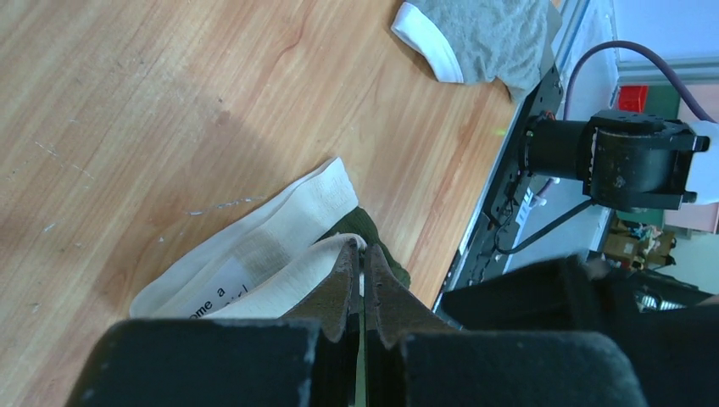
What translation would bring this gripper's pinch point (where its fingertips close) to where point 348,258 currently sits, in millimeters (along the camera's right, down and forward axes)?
(-5, 0, -26)

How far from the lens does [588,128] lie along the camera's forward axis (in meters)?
0.36

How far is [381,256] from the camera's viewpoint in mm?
126

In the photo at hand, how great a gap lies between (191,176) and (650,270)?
5.96 m

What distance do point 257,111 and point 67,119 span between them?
0.08 m

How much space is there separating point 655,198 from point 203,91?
14.46 inches

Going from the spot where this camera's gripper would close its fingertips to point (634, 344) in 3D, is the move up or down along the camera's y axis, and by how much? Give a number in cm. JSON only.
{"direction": "down", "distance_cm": 3.9}

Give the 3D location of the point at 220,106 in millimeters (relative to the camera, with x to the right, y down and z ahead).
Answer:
(-70, -49, 176)

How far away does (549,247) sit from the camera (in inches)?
22.29

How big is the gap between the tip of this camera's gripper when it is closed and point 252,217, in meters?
0.08

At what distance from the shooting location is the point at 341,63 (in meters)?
0.22

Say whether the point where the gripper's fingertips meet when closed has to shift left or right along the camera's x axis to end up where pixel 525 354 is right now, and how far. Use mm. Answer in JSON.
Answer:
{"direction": "right", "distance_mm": 16}

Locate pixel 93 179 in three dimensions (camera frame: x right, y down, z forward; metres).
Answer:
(-0.110, -0.011, 0.146)

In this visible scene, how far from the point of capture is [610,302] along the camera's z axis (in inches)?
6.43

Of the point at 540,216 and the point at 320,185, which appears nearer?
the point at 320,185

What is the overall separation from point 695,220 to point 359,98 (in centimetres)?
77.5

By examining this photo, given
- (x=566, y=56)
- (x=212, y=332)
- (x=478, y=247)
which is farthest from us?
(x=566, y=56)

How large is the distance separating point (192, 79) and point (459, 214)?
26.4 centimetres

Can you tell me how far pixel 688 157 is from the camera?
0.992 feet

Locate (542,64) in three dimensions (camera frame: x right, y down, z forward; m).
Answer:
(0.188, -0.153, 0.389)

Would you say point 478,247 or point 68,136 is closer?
point 68,136

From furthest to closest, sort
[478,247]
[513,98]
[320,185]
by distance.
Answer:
[478,247]
[513,98]
[320,185]

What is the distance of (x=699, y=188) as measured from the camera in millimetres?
306

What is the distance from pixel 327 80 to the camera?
21.7 cm

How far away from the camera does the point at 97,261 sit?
0.503 ft

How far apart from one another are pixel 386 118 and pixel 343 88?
1.73 inches

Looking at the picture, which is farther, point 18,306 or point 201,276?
point 201,276
